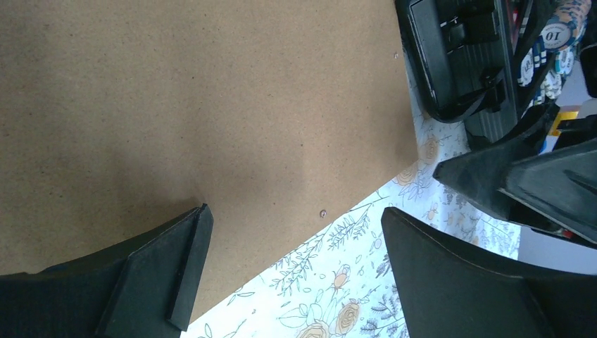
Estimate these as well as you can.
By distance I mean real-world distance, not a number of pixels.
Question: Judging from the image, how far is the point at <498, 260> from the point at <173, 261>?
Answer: 0.101 metres

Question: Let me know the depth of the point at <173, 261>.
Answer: 0.106 metres

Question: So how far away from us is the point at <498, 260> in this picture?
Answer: 0.079 metres

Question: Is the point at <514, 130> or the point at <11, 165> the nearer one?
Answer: the point at <11, 165>

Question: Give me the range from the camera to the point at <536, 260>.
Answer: 0.582 metres

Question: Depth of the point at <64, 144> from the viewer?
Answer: 0.115 metres

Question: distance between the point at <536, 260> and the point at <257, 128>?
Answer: 0.666 metres

